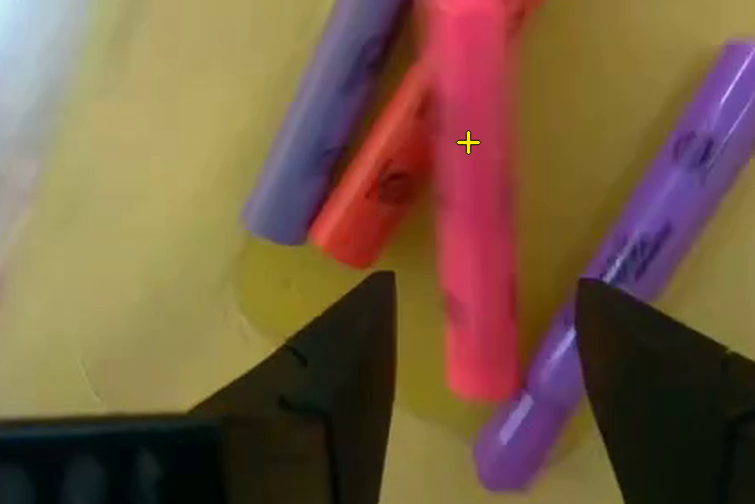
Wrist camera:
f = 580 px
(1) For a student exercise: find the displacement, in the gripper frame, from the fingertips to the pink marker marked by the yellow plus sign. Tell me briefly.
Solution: Head 0.5 cm to the left, 2.8 cm up and 1.0 cm forward.
